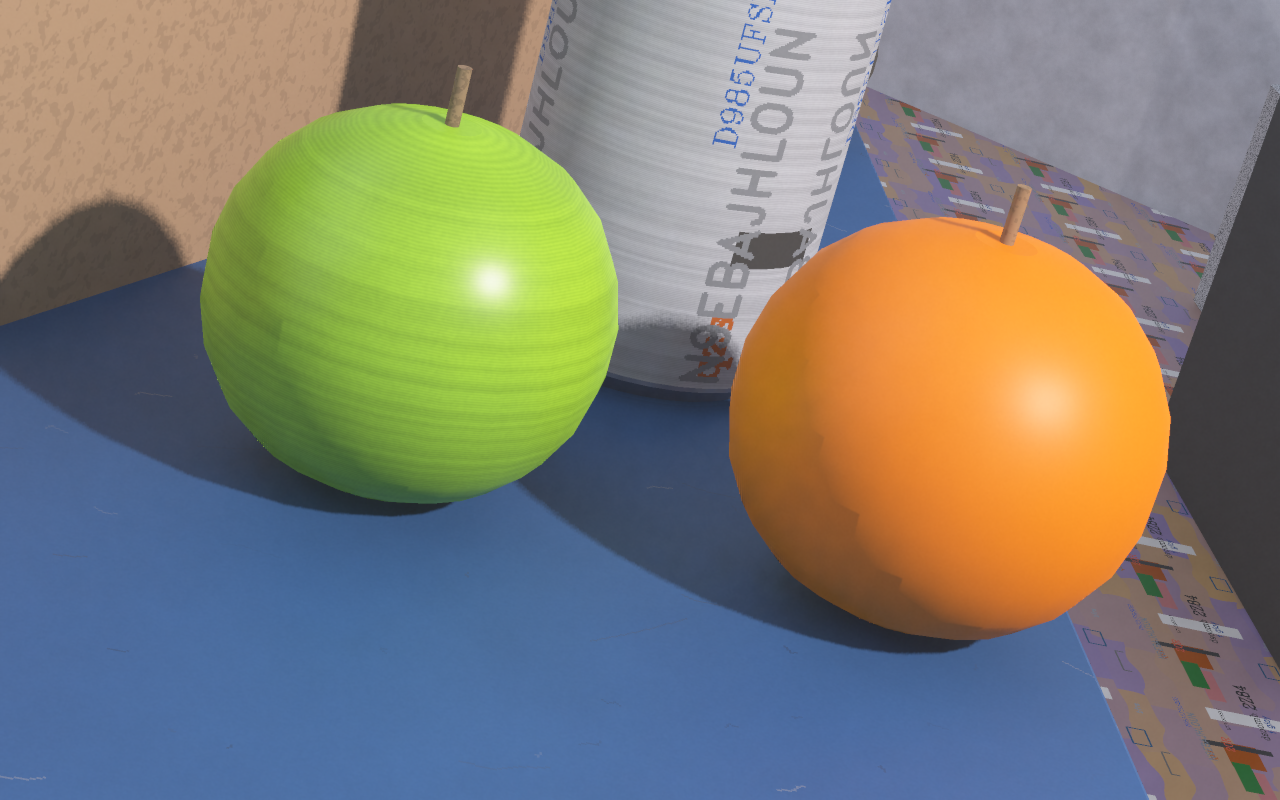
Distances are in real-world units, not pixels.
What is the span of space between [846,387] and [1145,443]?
51mm

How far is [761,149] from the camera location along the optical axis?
47.8 centimetres

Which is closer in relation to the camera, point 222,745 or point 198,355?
point 222,745

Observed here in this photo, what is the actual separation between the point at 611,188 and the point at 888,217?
0.614 ft

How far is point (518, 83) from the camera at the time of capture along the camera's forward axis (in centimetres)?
60.7

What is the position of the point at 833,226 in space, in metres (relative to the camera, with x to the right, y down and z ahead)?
(0.050, -0.045, 0.636)

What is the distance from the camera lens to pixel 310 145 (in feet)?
1.333

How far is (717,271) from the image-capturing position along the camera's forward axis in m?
0.488

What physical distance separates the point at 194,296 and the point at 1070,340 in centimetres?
18.3

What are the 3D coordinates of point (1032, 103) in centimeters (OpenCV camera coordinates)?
(67.9, -51.3, 427.1)

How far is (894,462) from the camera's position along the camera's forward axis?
1.293ft

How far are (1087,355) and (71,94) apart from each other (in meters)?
0.188

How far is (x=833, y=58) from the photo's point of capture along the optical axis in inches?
18.79

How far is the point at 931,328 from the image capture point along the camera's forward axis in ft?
1.300

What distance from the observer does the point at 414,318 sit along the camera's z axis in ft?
1.281

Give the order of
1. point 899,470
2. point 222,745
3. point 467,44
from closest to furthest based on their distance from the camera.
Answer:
point 222,745 → point 899,470 → point 467,44

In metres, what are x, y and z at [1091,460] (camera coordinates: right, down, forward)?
(0.073, 0.010, 0.397)

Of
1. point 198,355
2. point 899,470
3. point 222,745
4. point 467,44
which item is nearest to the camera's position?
point 222,745

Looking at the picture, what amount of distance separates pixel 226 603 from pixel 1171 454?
2765 mm

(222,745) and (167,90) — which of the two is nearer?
(222,745)

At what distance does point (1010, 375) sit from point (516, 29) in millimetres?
236

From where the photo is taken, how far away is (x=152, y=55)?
1.525 ft
